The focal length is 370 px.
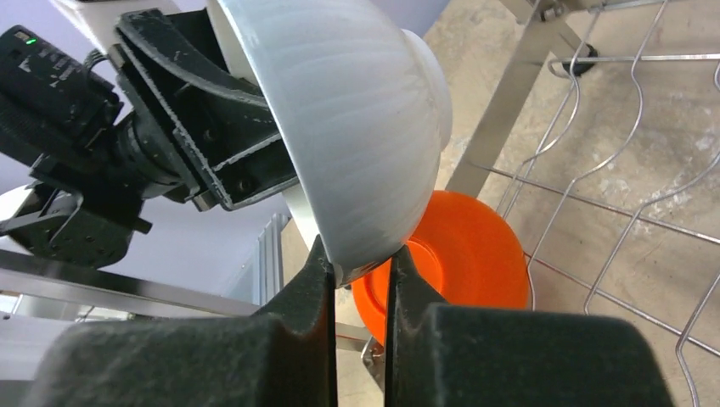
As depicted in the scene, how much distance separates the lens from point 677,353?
18.1 cm

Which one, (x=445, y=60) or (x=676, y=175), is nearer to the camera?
(x=676, y=175)

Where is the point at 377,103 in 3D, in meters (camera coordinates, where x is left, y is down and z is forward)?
(-0.003, -0.029, 0.100)

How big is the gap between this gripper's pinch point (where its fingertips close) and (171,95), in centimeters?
11.5

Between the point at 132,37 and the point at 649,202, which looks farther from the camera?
the point at 649,202

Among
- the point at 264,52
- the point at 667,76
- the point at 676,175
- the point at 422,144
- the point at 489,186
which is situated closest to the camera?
the point at 264,52

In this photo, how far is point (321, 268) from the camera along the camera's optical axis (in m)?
0.105

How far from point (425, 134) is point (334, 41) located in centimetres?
3.9

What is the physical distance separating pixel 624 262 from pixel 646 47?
149 mm

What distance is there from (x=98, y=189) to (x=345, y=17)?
0.782 feet

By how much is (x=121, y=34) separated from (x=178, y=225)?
1.951 ft

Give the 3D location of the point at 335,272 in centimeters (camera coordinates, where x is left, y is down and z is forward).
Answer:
(0.9, 1.8, 10.8)

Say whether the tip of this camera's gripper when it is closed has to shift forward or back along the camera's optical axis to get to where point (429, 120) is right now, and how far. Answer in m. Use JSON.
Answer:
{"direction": "back", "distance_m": 0.033}

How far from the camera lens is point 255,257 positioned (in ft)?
2.402

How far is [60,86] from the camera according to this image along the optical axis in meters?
0.208

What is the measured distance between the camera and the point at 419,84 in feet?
0.376

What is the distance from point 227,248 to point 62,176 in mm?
530

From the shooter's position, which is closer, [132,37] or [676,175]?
[132,37]

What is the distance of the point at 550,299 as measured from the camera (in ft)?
0.798

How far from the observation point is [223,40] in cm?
19.6

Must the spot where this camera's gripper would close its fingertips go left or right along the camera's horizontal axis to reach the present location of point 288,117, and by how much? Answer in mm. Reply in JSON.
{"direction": "left", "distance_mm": 17}

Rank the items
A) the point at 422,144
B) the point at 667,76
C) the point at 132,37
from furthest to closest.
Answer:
the point at 667,76
the point at 132,37
the point at 422,144

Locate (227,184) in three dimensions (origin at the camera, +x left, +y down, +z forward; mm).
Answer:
(70, -13, 185)

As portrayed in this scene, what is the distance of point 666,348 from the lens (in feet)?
0.615

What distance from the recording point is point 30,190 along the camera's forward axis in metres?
0.274

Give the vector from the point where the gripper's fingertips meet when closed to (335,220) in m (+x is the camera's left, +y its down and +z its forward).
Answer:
(0.007, -0.012, -0.051)

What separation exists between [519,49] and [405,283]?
0.688 ft
